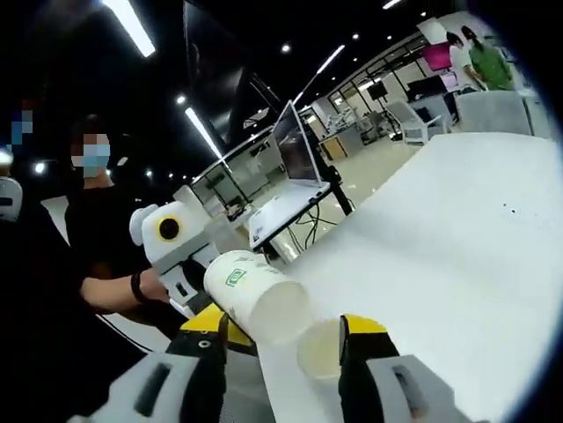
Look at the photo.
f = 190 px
Give me the depth of pixel (x=382, y=152).
(a) 3.332 metres
(b) 2.110 metres
-> (a) 3.332 metres
How much distance separates the camera from pixel (x=165, y=253)?
(a) 0.084 metres
(b) 0.171 metres
-> (b) 0.171 metres
For this image, determine the depth of pixel (x=285, y=118).
(a) 0.255 metres
(b) 0.496 metres
(c) 0.131 metres
(d) 0.965 metres
-> (b) 0.496 metres
Which is nearest the camera out of pixel (x=203, y=256) and pixel (x=152, y=188)?
(a) pixel (x=203, y=256)
(b) pixel (x=152, y=188)
-> (a) pixel (x=203, y=256)
Tell me how far it is between pixel (x=203, y=256) and pixel (x=179, y=308).
(a) 0.071 metres
(b) 0.035 metres
-> (a) 0.071 metres
Pixel (x=220, y=165) — depth?
(a) 5.273 metres
(b) 10.039 metres
-> (a) 5.273 metres
What's the distance to pixel (x=179, y=308) from the camera position?
(a) 0.141 metres
(b) 0.241 metres
-> (a) 0.141 metres
